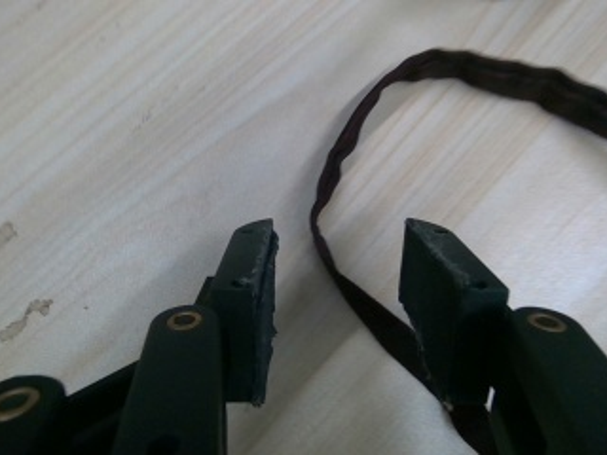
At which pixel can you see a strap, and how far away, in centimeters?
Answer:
[332, 179], 13.0 centimeters
